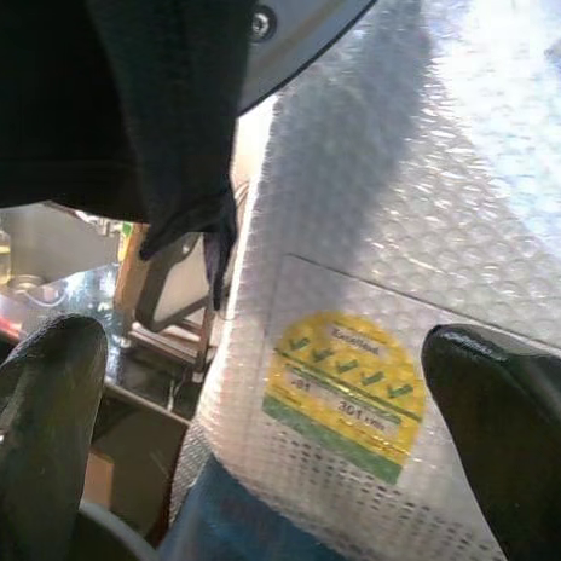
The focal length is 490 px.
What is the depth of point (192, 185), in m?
0.12
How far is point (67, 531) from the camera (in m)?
0.08
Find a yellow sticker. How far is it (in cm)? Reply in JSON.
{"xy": [345, 386], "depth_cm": 25.1}
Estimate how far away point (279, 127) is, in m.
0.23
